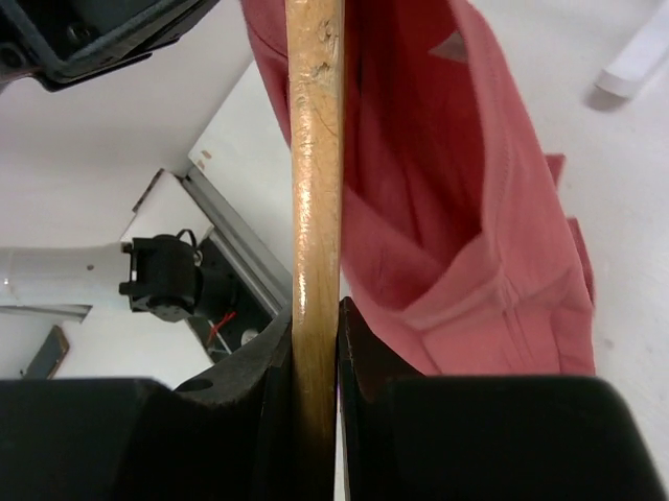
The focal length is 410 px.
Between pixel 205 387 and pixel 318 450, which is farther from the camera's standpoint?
pixel 318 450

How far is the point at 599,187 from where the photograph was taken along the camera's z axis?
35.0cm

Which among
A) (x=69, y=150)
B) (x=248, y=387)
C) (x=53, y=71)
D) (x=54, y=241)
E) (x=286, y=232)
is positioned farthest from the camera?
(x=54, y=241)

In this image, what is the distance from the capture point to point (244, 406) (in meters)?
0.058

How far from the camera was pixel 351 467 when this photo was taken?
6.1 centimetres

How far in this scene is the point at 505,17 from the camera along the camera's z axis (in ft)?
1.435

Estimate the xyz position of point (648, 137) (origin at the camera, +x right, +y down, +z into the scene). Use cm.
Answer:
(25.9, -9.7, 33.9)

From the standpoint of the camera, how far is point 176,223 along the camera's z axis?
666 mm

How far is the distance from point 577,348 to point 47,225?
0.734 metres

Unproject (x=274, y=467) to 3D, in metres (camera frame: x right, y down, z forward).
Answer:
(-0.011, 0.039, 0.074)

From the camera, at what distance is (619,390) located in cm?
31.0

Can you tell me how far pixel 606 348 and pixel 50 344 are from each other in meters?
0.875

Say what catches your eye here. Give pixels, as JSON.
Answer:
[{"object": "shirt", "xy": [460, 209]}]

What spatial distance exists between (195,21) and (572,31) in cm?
39.6

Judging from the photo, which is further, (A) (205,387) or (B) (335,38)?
(B) (335,38)

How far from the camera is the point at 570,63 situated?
15.29 inches

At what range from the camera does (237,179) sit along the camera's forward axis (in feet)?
2.019

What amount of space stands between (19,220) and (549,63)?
2.413 feet
